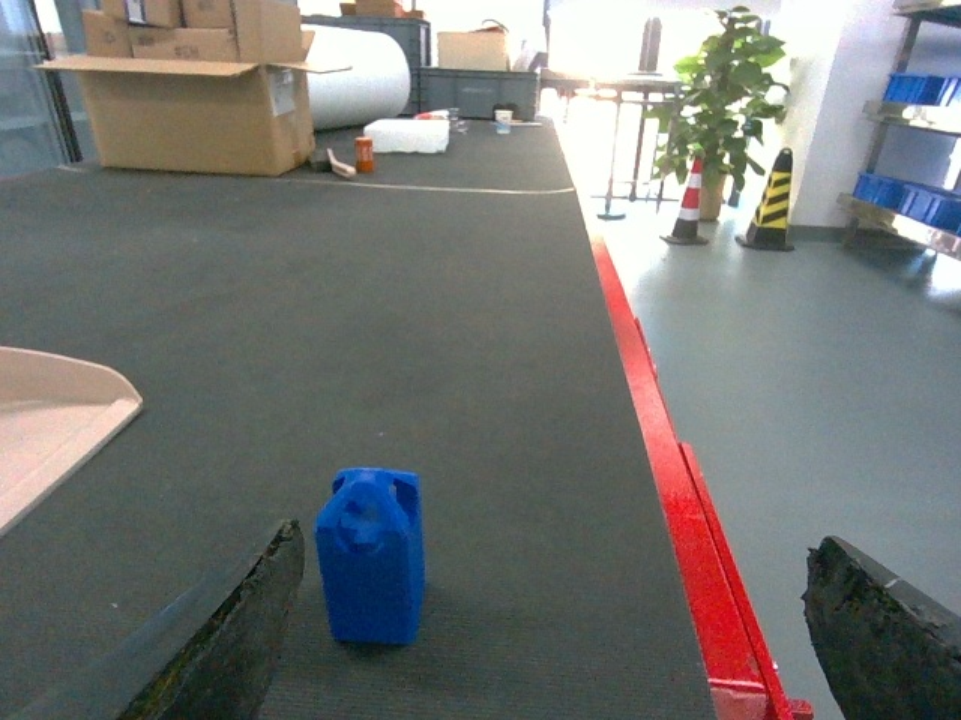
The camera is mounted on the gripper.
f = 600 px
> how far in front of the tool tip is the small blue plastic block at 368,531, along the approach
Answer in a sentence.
The remaining forward travel before the fingers are even with the small blue plastic block at 368,531 is 13.3 cm.
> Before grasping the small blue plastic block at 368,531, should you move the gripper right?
no
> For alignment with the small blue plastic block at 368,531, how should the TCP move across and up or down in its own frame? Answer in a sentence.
The alignment correction needed for the small blue plastic block at 368,531 in the gripper frame is 7.1 cm left and 14.1 cm down.
